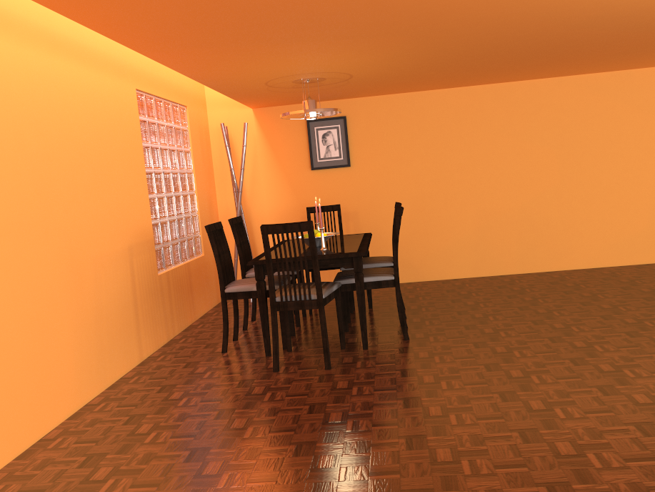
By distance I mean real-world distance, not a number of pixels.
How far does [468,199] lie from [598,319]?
2059mm

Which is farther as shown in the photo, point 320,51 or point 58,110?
point 320,51

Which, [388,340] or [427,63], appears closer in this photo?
[388,340]

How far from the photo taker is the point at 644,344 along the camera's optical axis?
3.29 meters

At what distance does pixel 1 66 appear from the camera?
2724 millimetres

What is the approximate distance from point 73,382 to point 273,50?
1969 mm

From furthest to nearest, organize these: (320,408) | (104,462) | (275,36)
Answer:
1. (275,36)
2. (320,408)
3. (104,462)

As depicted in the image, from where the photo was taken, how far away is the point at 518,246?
5707 millimetres

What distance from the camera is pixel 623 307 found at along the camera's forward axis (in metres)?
4.13

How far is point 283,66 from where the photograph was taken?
3.87 meters

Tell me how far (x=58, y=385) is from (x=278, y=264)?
120cm

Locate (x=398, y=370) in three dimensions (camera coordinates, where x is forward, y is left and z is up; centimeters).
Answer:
(325, -36, -64)

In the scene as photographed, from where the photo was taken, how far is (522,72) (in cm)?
504

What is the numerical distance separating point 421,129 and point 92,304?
11.1 ft

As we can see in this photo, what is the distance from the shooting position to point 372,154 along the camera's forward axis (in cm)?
574

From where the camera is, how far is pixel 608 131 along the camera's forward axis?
5524 millimetres

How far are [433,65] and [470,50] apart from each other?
46 centimetres

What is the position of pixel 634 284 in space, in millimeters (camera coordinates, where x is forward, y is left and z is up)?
(4780, -2335, -296)

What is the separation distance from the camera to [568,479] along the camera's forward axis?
1983 mm

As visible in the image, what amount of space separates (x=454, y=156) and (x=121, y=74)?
2977 millimetres

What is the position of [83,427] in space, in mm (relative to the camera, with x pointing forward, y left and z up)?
(2880, 1097, -816)

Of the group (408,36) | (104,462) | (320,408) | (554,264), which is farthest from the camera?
(554,264)

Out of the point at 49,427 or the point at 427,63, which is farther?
the point at 427,63
